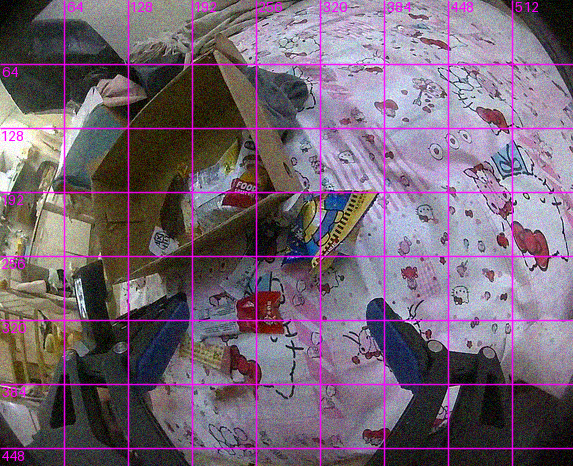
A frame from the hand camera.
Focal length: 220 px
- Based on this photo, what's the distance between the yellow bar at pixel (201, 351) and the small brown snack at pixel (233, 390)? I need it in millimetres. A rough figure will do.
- 65 mm
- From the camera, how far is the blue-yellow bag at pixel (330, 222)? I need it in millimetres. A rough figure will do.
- 177 mm
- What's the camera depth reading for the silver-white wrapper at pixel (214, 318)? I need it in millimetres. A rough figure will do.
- 243 mm
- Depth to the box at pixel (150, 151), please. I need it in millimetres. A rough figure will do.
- 283 mm
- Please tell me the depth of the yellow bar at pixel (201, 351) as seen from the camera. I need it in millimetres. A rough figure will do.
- 243 mm
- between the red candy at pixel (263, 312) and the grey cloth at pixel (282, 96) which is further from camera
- the grey cloth
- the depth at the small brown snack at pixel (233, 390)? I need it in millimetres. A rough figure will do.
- 212 mm
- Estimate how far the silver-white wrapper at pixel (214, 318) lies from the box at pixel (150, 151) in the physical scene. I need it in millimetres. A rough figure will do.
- 265 mm
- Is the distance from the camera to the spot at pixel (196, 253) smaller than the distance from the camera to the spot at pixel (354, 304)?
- nope
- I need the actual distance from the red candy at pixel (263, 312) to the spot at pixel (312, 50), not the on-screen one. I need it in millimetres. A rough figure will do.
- 440 mm
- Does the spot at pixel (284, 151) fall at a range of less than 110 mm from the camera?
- nope
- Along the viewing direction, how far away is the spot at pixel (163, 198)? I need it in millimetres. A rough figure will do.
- 324 mm
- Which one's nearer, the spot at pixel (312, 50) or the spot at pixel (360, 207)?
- the spot at pixel (360, 207)
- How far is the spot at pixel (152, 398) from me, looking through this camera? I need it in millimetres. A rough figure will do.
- 272 mm
